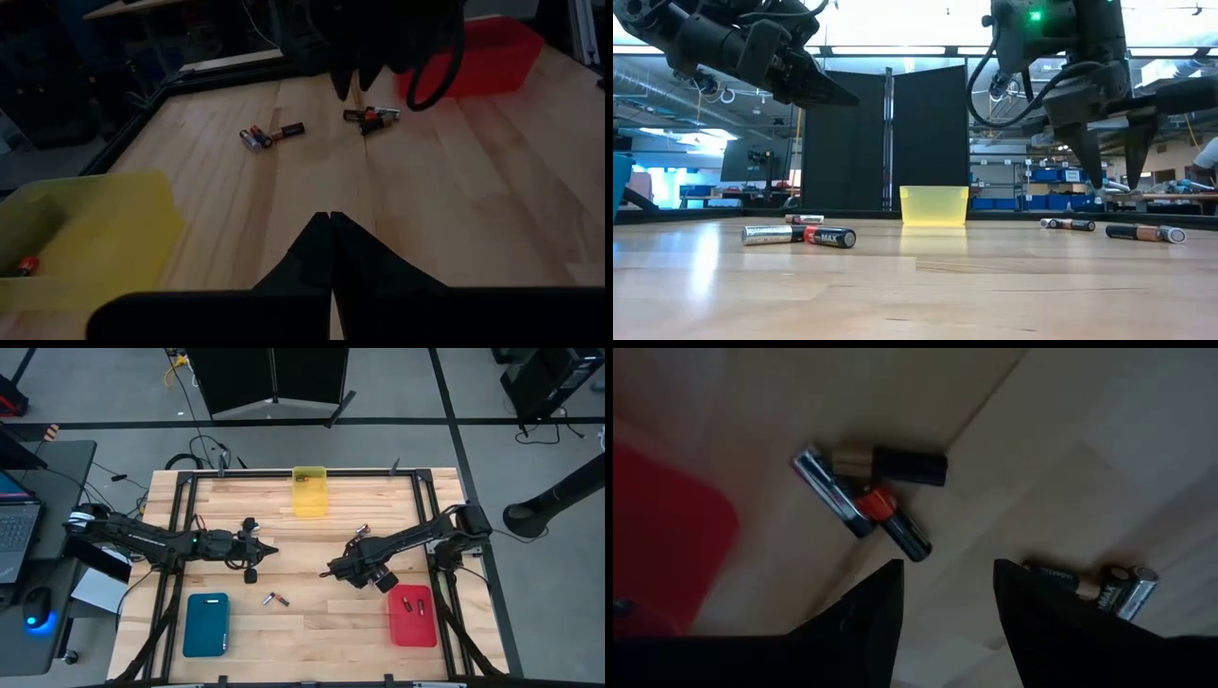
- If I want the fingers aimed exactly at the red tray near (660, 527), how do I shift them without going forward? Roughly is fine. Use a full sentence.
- To line the gripper up with the red tray near (660, 527), it should move 12 centimeters to the left and 1 centimeter up.
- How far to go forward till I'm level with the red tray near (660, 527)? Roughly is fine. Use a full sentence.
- The red tray near (660, 527) lies ahead of the gripper tips, along the gripper axis, by 2 centimeters.
